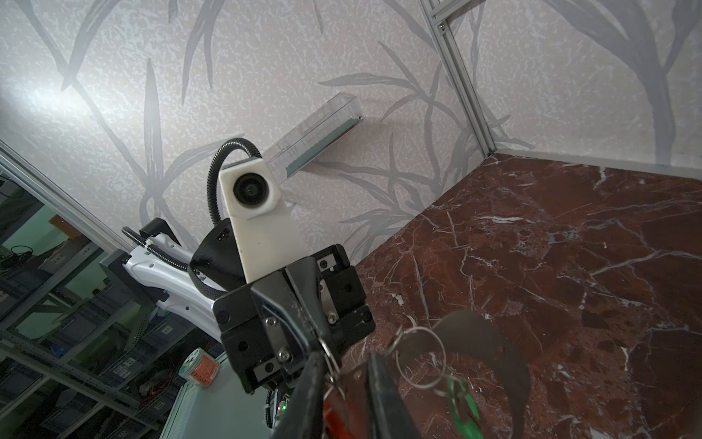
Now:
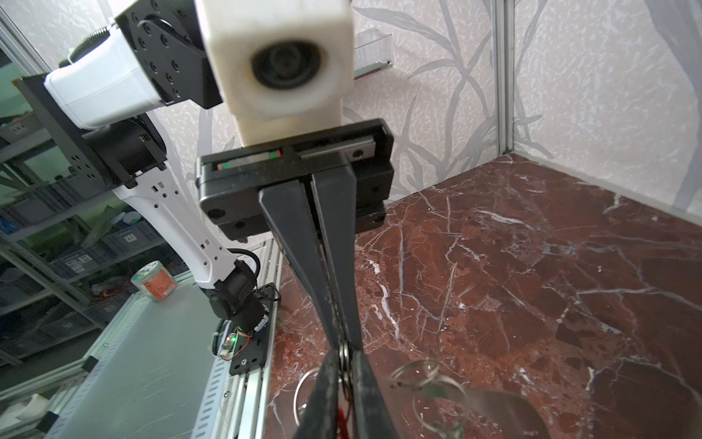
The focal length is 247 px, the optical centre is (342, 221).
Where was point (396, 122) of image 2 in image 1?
[382, 159]
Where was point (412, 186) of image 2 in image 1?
[413, 209]
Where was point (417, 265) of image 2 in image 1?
[436, 286]
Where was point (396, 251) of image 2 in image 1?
[413, 278]
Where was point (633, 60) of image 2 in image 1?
[567, 55]
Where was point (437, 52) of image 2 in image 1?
[399, 92]
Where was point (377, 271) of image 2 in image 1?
[401, 302]
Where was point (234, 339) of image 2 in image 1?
[284, 407]
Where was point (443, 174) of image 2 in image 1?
[438, 190]
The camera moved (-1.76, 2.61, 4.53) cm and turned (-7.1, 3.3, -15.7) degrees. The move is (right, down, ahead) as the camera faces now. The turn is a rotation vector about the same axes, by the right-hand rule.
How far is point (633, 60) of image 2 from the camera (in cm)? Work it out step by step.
Same point in image 1: (567, 55)
Lens distortion: small, but non-square pixels can throw off triangulation
Depth ≈ 41.1 cm
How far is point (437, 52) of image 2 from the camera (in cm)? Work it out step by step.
Same point in image 1: (399, 92)
Lens distortion: small, but non-square pixels can throw off triangulation
Depth ≈ 63.0 cm
